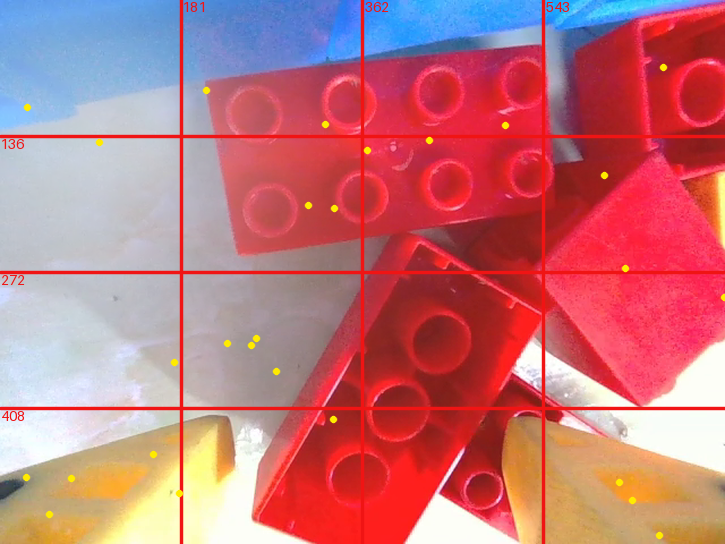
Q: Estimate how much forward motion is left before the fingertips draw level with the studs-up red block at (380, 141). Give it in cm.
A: 1.3 centimetres
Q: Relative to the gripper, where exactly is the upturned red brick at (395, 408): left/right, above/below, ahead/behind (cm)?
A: 0.6 centimetres right, 0.3 centimetres up and 0.2 centimetres back
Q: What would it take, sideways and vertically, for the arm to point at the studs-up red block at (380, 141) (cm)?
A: 0.2 centimetres right and 5.4 centimetres up
